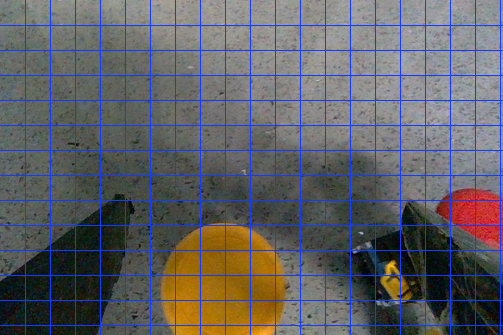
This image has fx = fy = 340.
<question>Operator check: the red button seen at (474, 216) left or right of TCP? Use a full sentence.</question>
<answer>To bring the tool in line with the red button seen at (474, 216), nudge it right.</answer>
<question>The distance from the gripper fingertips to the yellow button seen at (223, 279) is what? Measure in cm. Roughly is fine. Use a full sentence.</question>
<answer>The yellow button seen at (223, 279) lies roughly 2 centimetres from the fingertips.</answer>
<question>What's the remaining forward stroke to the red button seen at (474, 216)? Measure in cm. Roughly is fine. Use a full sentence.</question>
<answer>Moving straight along its axis, the tool tip reaches the level of the red button seen at (474, 216) after 1 centimetre.</answer>
